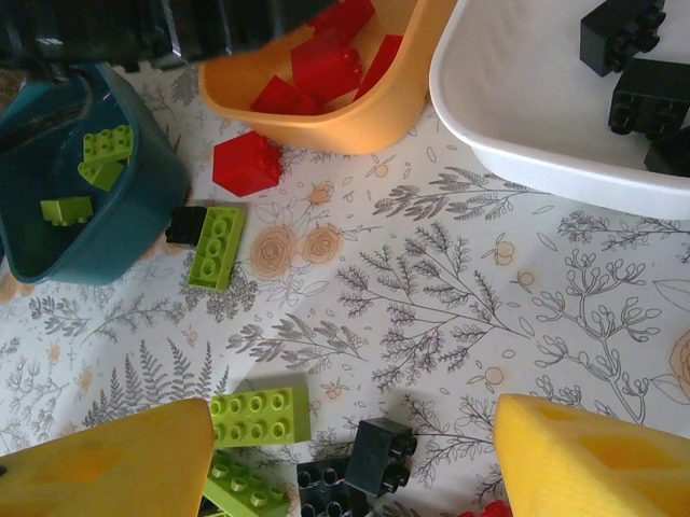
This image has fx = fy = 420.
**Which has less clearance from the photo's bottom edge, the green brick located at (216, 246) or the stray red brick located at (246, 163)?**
The green brick

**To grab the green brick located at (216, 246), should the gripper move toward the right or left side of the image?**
Left

